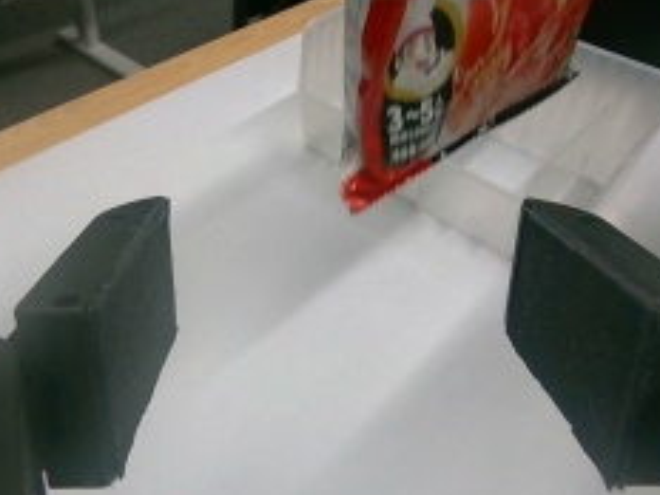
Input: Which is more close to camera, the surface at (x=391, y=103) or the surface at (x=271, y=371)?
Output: the surface at (x=391, y=103)
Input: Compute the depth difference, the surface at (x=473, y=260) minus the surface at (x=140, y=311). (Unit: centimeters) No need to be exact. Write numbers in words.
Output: thirty-two centimetres
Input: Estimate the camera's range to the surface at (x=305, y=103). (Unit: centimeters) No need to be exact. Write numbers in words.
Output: forty-five centimetres
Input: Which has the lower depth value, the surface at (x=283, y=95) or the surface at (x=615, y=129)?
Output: the surface at (x=615, y=129)
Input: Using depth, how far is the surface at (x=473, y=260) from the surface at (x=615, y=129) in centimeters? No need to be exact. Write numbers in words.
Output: fifteen centimetres
